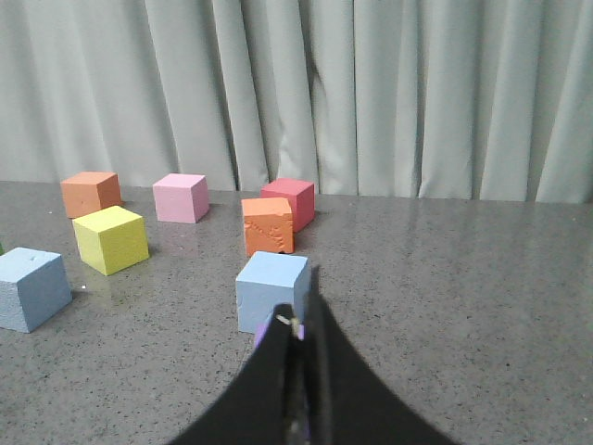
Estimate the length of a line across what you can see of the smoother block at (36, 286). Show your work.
Real size ≈ 8.2 cm
Opposite edges: (36, 250), (36, 327)
Apparent size = 327 − 250 = 77 px
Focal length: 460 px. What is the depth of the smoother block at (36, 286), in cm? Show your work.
Depth = focal length × real size ÷ apparent size = 460 × 8.2 ÷ 77 = 49.0 cm
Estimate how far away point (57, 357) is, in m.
0.429
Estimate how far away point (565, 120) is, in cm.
70.8
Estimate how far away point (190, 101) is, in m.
0.785
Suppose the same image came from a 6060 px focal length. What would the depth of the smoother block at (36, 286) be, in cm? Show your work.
Depth = focal length × real size ÷ apparent size = 6060 × 8.2 ÷ 77 = 645.4 cm
